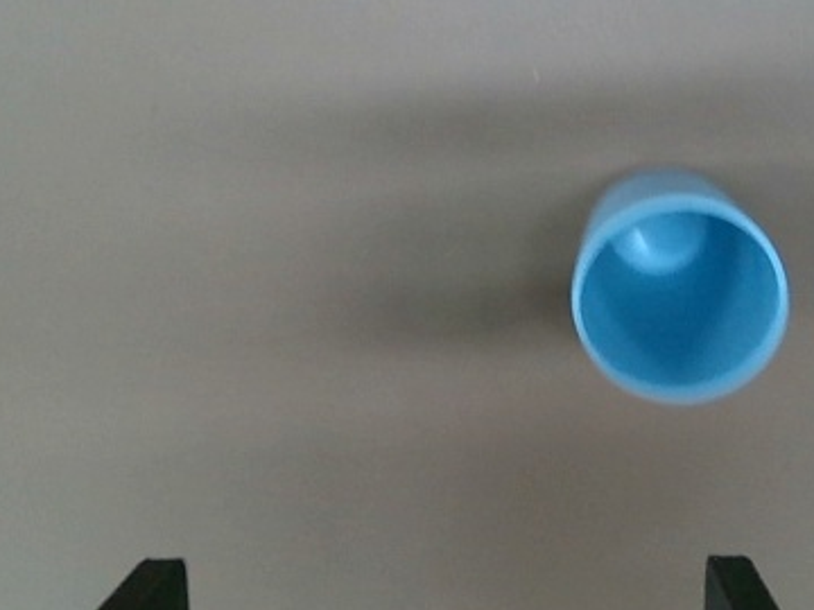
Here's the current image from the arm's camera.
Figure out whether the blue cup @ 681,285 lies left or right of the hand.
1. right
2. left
1
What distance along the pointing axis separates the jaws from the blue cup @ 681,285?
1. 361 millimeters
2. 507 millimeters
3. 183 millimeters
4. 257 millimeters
4
